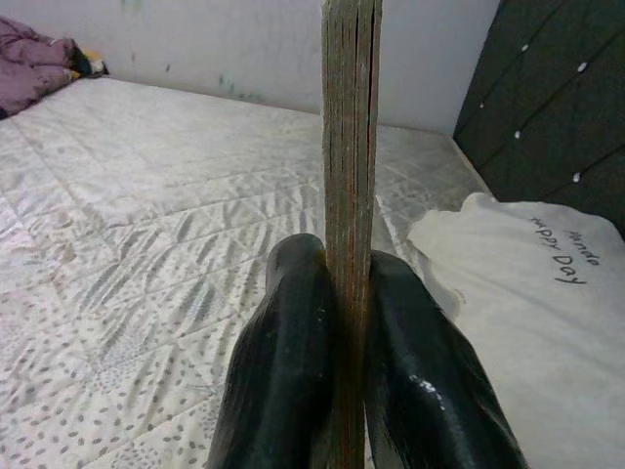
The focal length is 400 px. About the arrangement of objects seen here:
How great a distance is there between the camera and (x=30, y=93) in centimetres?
105.2

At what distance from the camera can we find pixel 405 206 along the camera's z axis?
3.031 ft

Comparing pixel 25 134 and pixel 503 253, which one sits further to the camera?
pixel 25 134

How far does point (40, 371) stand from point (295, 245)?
51.7 cm

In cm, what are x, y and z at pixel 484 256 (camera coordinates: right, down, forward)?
(24.7, 3.3, 56.1)

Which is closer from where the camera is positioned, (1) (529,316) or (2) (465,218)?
(1) (529,316)

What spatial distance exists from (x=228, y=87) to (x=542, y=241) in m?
1.14

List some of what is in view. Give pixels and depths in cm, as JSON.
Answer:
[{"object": "purple cloth", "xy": [34, 59], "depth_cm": 118.9}]

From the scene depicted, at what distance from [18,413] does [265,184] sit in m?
0.61

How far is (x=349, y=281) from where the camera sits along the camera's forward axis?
0.08m

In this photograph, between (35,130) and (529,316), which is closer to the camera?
(529,316)

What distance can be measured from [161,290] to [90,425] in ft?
0.69

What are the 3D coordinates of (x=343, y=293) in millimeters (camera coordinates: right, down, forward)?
(6, 13, 82)

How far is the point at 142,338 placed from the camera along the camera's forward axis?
0.52m

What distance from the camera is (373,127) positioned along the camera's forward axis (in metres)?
0.08

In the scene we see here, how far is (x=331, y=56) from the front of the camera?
7.6 cm

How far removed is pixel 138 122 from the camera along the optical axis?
106.9 cm

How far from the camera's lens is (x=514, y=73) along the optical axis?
1008 mm
